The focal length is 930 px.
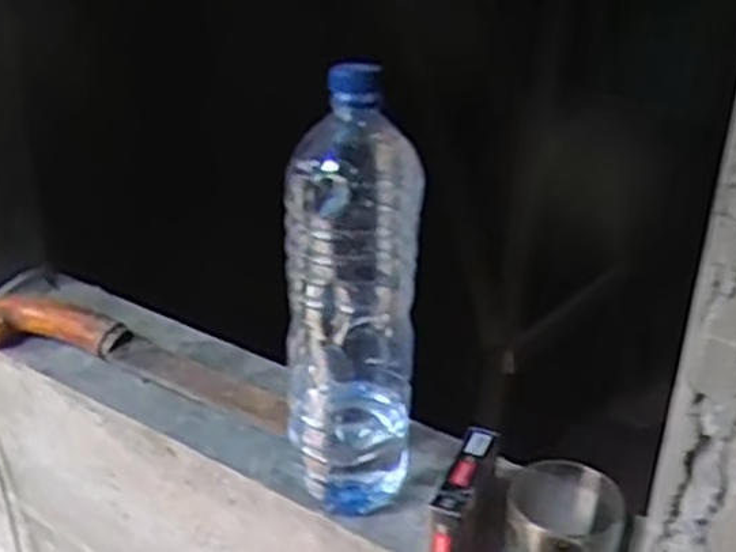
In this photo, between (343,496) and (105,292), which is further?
(105,292)

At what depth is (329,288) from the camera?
59.3 cm

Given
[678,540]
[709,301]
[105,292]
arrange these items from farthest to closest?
[105,292] → [678,540] → [709,301]

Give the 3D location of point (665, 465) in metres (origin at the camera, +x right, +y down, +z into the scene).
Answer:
(0.157, 0.100, 0.494)

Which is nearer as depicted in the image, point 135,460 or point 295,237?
point 295,237

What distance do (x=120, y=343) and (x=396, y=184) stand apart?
0.35 m

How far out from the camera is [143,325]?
94.6 cm

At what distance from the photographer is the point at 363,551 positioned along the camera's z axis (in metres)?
0.67

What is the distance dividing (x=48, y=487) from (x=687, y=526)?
0.63 metres

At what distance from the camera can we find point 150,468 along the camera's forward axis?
0.78 meters

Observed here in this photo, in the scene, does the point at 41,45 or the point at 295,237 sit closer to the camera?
the point at 295,237

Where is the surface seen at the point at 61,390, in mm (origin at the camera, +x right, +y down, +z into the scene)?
(-270, 102, 818)

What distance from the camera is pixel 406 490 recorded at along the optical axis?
2.326ft

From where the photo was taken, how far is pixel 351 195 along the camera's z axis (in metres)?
0.55

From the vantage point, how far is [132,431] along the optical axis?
0.78 metres

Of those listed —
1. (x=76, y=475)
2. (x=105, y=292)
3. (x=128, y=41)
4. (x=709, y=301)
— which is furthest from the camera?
(x=105, y=292)

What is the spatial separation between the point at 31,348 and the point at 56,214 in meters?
0.16

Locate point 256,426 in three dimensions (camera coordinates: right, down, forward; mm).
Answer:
(-92, 124, 764)

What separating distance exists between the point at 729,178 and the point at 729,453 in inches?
5.64

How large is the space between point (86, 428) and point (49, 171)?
27.3 centimetres

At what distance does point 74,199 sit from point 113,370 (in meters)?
0.20

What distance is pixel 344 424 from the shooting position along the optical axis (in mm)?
707

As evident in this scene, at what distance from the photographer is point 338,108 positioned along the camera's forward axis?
0.56 meters
